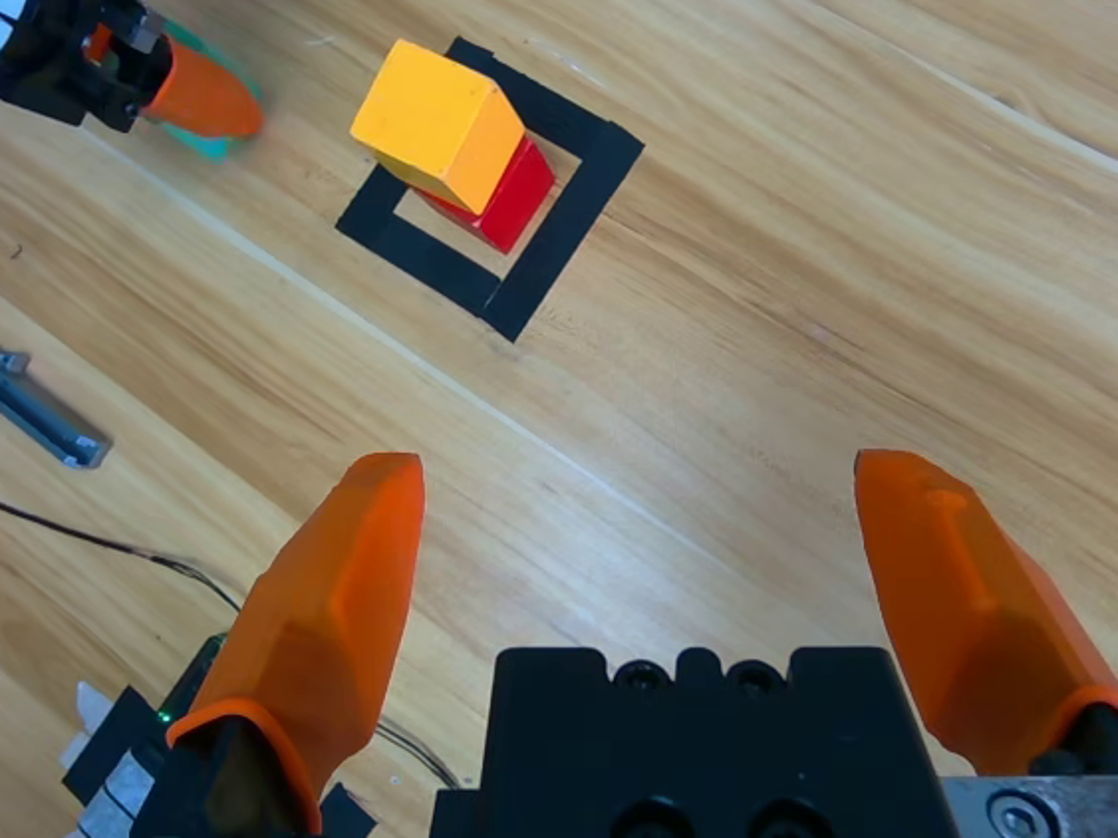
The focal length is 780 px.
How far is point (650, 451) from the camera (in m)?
0.325
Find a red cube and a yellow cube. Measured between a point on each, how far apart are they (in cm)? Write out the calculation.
Red cube: at (515, 189), depth: about 30.8 cm
Yellow cube: at (433, 122), depth: about 26.3 cm
Offset in the image plane: about 2.4 cm
Depth offset = 30.8 - 26.3 = 4.5 cm
Straight-line distance = sqrt(offset in the image plane^2 + depth offset^2) = sqrt(2.4^2 + 4.5^2) = 5.1 cm
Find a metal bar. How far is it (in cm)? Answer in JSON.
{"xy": [34, 414], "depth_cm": 35.8}
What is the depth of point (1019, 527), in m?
0.301
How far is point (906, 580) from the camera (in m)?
0.126
